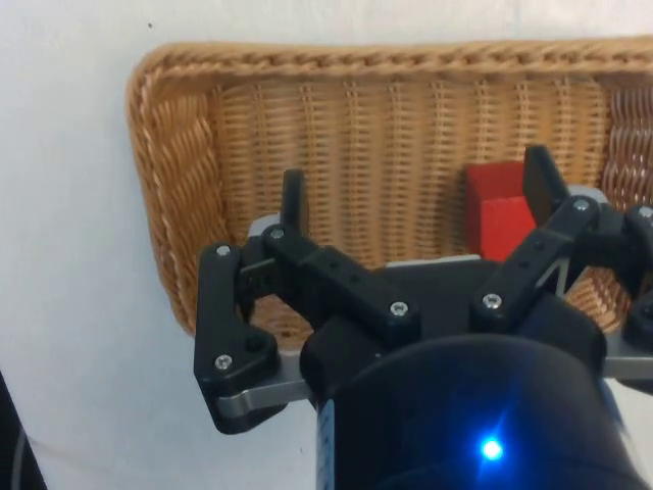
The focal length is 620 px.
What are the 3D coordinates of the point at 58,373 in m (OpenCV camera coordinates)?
(-0.214, 0.093, 0.496)

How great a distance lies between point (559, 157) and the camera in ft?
1.239

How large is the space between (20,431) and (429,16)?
1.512 feet

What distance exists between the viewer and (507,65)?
30.1 centimetres

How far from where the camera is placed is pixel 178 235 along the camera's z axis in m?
0.365

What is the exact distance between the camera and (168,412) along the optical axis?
51.2 cm

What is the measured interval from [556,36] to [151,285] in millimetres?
312

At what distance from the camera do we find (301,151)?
0.379 m

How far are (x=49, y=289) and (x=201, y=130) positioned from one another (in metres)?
0.186

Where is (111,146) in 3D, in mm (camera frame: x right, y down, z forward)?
(-139, -70, 401)

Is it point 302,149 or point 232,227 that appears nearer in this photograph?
point 302,149

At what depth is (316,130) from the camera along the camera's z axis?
14.66 inches

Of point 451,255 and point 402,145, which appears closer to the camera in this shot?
point 402,145

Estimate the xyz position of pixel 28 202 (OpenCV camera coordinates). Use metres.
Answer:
(-0.204, -0.036, 0.424)

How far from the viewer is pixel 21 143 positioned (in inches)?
15.86

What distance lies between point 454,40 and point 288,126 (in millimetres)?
108

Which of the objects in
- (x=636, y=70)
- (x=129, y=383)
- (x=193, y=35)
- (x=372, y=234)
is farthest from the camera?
(x=129, y=383)

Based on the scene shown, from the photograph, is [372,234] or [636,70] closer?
[636,70]

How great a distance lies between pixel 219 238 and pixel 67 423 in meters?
0.241

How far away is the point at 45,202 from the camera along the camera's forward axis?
16.65 inches

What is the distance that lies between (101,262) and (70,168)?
7.1 centimetres

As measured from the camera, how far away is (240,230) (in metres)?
0.407

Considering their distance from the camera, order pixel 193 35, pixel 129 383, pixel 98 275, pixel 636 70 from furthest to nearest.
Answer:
1. pixel 129 383
2. pixel 98 275
3. pixel 193 35
4. pixel 636 70
